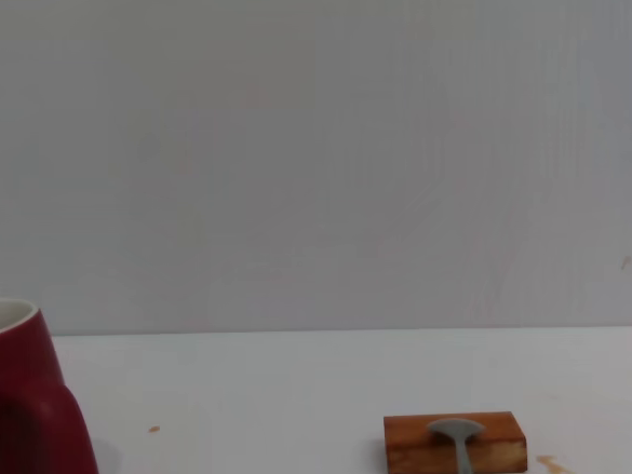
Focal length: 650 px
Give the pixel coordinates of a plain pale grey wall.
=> x=316, y=134
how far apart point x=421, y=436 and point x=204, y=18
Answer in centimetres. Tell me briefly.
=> Just about 30.8 cm.
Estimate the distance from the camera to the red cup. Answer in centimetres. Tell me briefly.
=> Roughly 23.4 cm.
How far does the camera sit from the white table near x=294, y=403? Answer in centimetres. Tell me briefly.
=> About 37.8 cm.
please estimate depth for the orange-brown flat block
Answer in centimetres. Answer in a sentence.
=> It's about 29.3 cm away.
